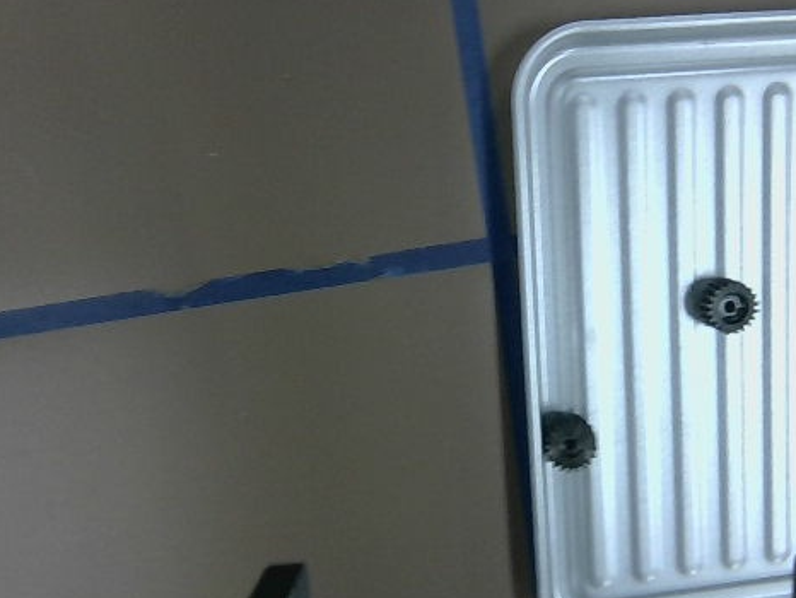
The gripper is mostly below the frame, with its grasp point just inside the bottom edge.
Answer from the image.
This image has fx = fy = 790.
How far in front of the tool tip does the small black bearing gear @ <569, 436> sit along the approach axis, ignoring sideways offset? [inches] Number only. 6.8
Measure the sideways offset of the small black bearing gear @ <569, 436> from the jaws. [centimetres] right 2.2
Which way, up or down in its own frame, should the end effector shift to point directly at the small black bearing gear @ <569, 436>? down
